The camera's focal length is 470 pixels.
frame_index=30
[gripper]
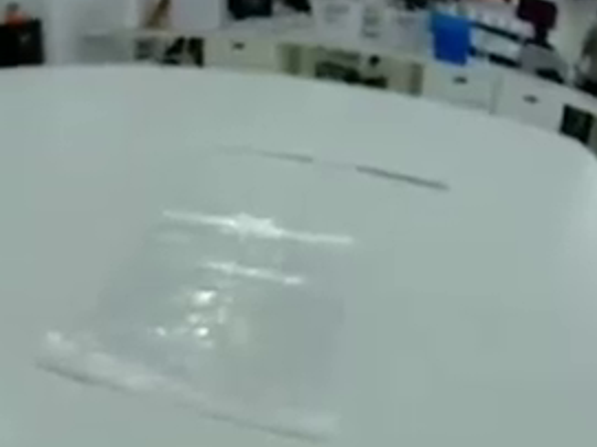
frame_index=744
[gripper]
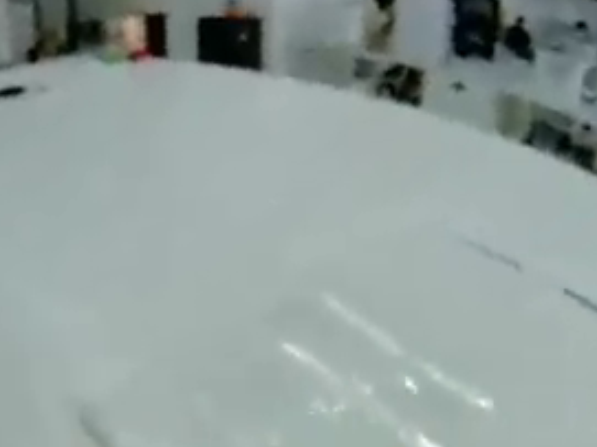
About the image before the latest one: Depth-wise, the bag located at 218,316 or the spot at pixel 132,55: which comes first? the bag located at 218,316
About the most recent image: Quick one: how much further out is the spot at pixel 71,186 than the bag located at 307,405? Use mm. 231 mm
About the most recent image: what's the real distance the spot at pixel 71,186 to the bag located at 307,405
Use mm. 385 mm
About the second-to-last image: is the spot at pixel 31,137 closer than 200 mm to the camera no
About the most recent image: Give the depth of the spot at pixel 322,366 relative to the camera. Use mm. 292 mm
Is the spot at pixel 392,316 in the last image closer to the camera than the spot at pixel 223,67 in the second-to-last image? yes
